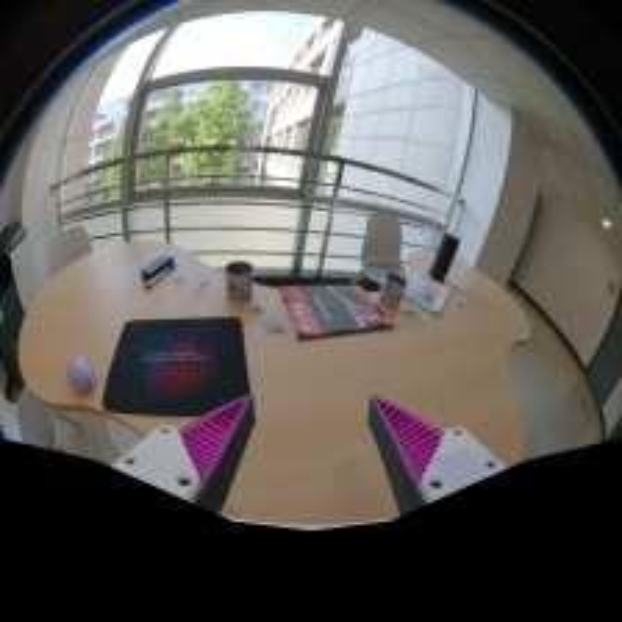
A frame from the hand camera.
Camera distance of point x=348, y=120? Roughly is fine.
Estimated at 57 inches.
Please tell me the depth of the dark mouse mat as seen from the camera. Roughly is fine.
It's about 16 inches away.
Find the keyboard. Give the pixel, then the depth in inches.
I don't see the keyboard anywhere in the frame.
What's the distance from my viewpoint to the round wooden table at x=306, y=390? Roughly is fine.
Looks like 17 inches.
